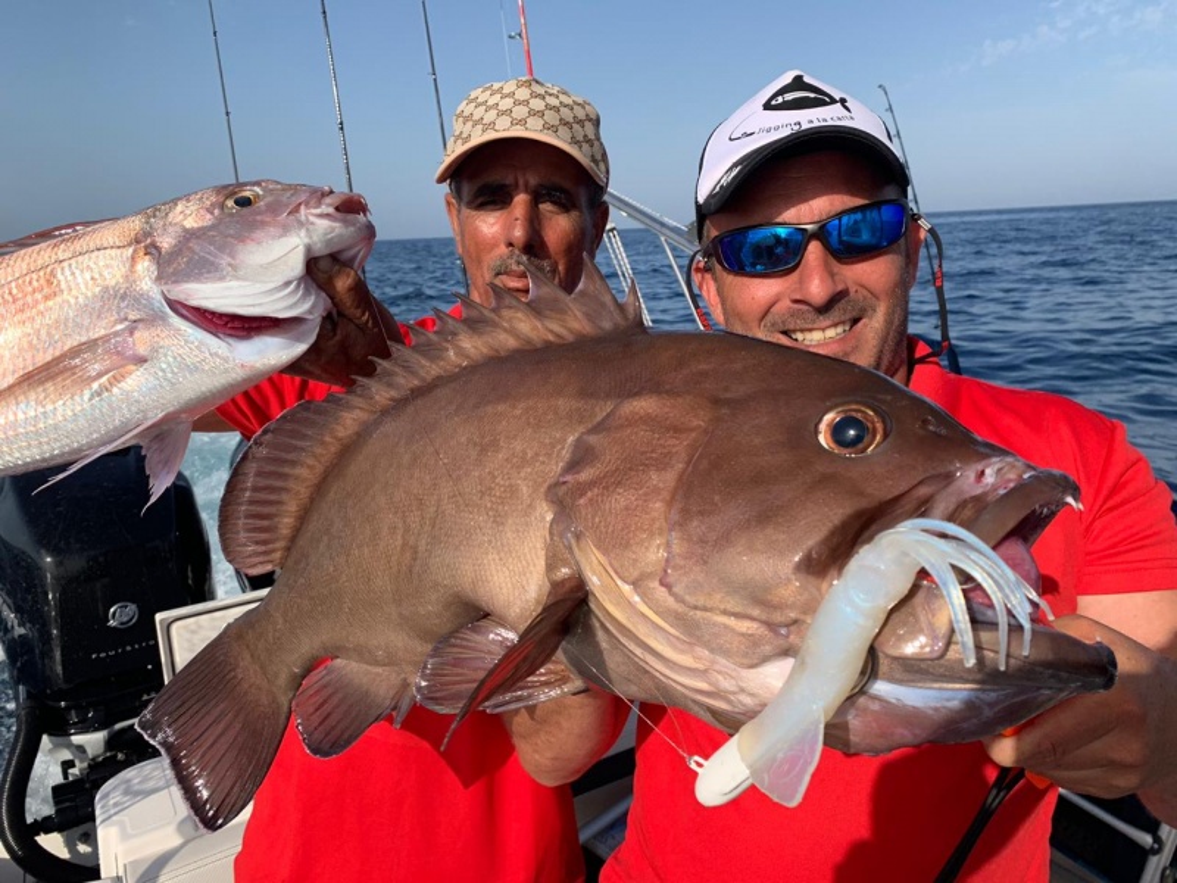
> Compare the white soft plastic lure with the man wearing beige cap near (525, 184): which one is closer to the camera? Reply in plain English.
The white soft plastic lure.
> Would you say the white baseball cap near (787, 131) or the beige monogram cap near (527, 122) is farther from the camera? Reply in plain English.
The beige monogram cap is the more distant one.
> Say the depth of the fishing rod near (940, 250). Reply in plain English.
About 108.5 cm from the camera.
